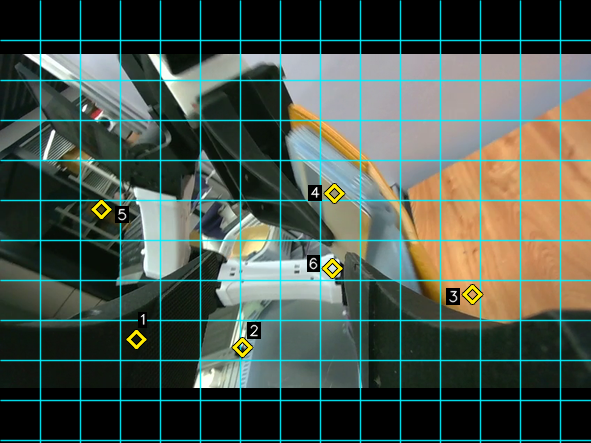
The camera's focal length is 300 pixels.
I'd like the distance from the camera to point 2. Approximately 80.0 cm.
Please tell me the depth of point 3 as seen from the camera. Approximately 43.8 cm.
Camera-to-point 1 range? Approximately 7.2 cm.
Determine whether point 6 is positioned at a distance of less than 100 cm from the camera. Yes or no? Yes.
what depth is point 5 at Approximately 425.5 cm.
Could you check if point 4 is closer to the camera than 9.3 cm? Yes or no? No.
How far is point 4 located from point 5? Approximately 494.0 cm.
